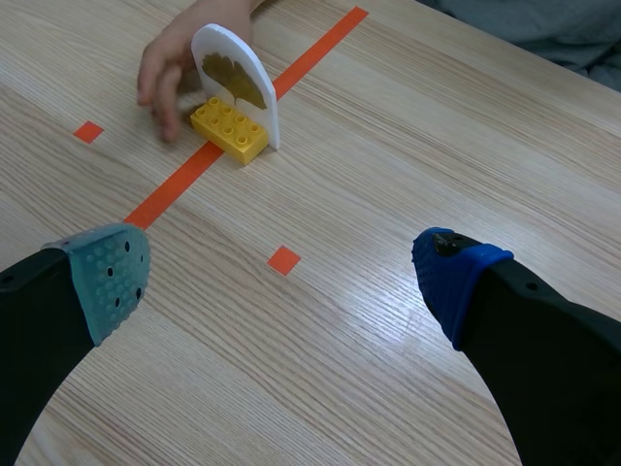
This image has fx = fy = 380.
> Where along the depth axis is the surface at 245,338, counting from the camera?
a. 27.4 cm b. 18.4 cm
a. 27.4 cm
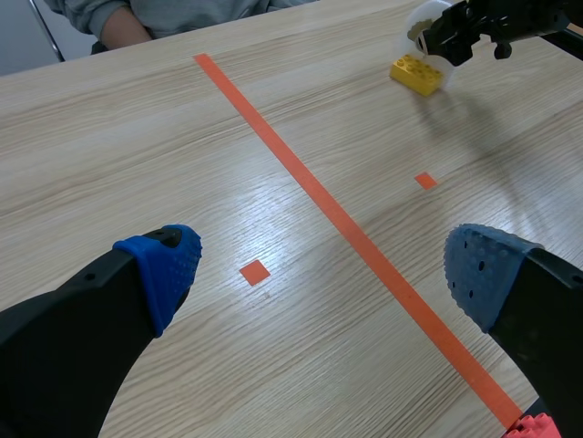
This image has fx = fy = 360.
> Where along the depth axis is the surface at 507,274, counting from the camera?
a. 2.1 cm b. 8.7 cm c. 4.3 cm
b. 8.7 cm
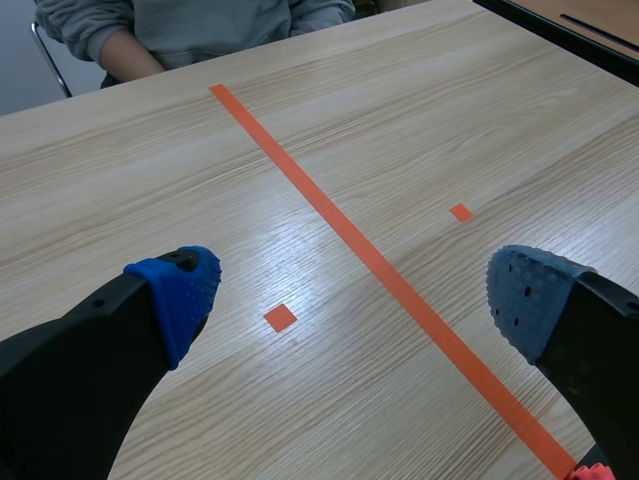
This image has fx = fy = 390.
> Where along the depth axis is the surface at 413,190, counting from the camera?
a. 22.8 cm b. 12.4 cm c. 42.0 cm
c. 42.0 cm
